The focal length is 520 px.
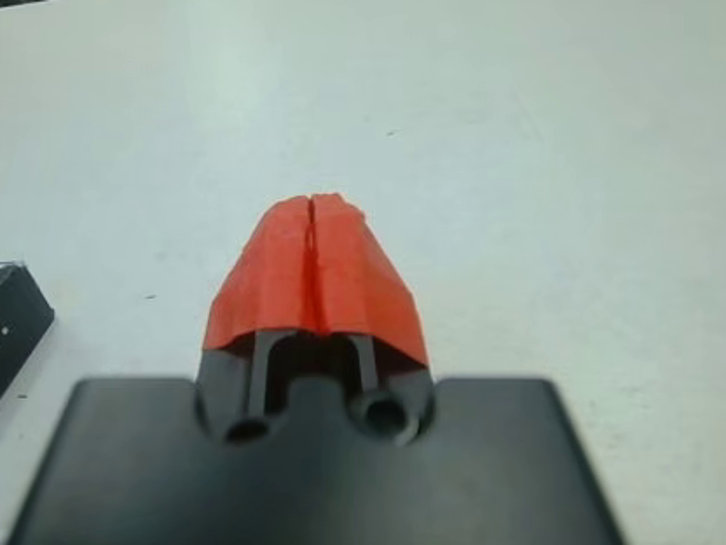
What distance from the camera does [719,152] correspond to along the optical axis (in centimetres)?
21.2

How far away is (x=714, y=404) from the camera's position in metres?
0.132

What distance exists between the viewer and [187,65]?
0.366 meters

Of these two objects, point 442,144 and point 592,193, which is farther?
point 442,144

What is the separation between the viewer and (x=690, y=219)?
0.183 meters

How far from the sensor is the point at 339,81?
0.311 m

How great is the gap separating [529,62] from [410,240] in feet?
0.556

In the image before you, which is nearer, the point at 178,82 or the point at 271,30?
the point at 178,82

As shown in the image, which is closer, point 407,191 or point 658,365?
point 658,365

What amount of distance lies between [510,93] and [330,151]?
99mm

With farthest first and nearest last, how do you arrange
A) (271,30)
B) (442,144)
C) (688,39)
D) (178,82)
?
1. (271,30)
2. (178,82)
3. (688,39)
4. (442,144)

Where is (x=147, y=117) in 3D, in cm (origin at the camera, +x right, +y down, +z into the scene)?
(-13.2, -9.4, 30.4)

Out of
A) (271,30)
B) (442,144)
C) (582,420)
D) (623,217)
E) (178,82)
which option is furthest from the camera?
(271,30)

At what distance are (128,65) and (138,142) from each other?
14.7 cm

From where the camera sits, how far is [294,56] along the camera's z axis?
0.355 meters

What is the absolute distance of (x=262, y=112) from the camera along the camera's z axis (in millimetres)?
289

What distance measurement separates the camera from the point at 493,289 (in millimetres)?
167

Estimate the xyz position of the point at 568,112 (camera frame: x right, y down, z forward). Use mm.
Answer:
(94, -74, 249)

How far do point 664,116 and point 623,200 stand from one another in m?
0.070

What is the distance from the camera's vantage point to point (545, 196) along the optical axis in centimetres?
20.2

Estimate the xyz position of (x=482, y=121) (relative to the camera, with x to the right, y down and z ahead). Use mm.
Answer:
(56, -72, 252)

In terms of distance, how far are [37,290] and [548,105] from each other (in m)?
0.235

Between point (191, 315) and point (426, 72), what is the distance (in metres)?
0.210
